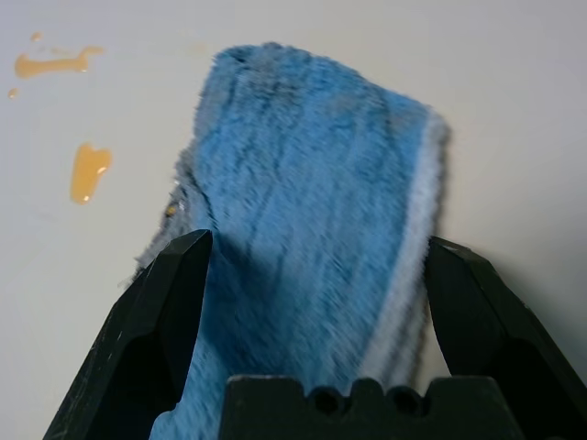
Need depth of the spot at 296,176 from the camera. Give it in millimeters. 126 mm
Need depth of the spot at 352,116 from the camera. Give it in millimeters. 132 mm
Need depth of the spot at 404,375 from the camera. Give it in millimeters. 112 mm
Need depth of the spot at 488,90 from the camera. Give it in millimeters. 128 mm
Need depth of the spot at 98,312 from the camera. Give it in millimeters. 164 mm
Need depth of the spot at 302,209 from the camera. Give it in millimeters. 123 mm
